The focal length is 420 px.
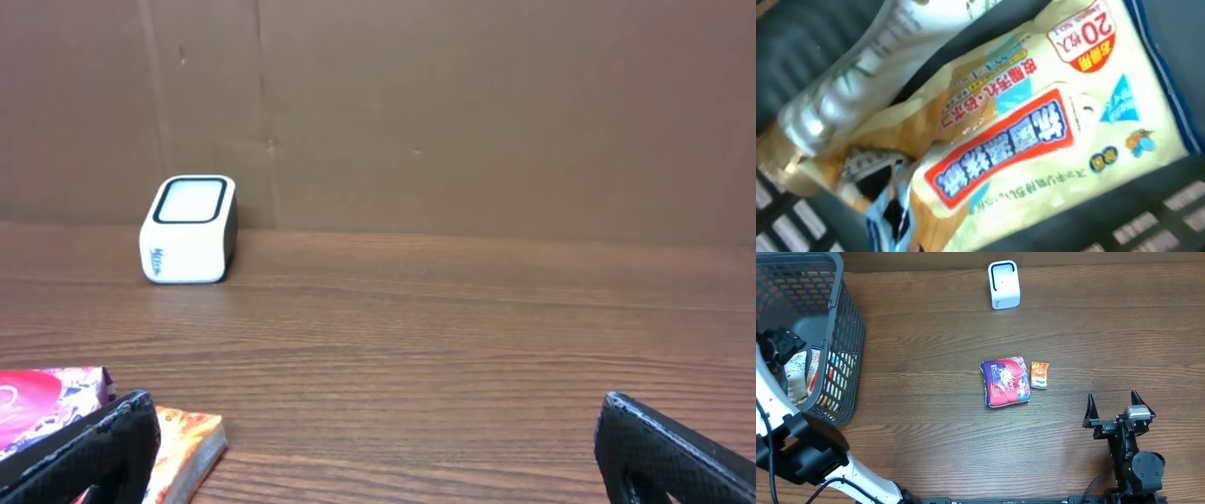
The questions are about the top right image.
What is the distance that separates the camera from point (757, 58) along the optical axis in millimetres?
255

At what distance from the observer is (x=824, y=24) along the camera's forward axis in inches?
10.19

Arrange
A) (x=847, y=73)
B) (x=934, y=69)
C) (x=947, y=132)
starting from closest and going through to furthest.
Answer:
1. (x=847, y=73)
2. (x=947, y=132)
3. (x=934, y=69)

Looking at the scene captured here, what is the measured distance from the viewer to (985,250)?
285 mm

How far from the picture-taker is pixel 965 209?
0.797ft

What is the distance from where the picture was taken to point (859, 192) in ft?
0.707

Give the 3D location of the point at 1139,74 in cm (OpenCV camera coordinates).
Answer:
(9.2, -3.0, 24.6)

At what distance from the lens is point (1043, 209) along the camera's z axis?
262 millimetres

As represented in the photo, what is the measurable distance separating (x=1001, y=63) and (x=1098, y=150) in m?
0.079

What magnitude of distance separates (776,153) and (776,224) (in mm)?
40

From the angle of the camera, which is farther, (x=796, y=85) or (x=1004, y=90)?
(x=796, y=85)

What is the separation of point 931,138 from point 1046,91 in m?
0.070

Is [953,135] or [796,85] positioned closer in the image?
[953,135]

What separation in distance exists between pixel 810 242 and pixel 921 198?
0.080 m

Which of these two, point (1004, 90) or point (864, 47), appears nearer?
point (864, 47)

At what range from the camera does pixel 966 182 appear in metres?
0.232

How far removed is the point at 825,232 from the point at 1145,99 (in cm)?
21.3

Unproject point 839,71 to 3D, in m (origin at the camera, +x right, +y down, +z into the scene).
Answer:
(-0.074, -0.029, 0.215)

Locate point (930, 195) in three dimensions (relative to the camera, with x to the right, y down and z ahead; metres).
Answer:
(-0.027, 0.037, 0.223)

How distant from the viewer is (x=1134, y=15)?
0.245 meters

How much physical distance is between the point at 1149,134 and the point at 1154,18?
2.87 inches

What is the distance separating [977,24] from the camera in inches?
10.25

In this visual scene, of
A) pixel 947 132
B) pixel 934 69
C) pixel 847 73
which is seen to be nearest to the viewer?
pixel 847 73
